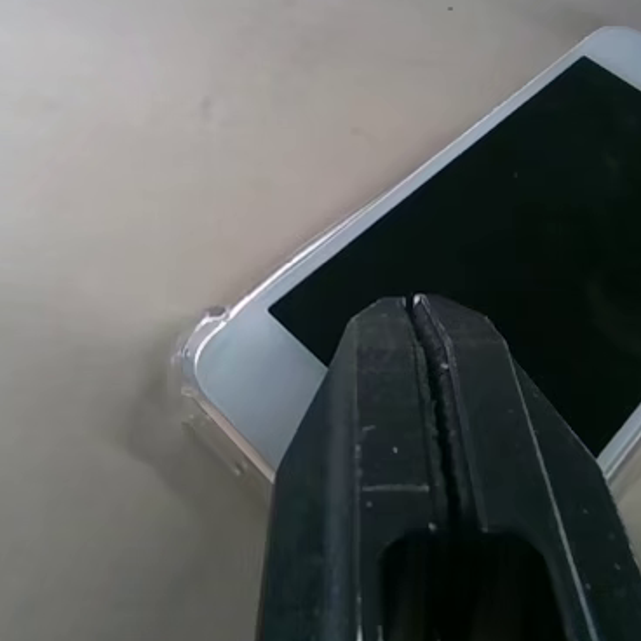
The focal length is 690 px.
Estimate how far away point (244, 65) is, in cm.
14.3
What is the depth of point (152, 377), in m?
0.103
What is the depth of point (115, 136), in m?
0.128
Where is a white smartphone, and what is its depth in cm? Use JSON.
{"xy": [610, 138], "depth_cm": 13.6}
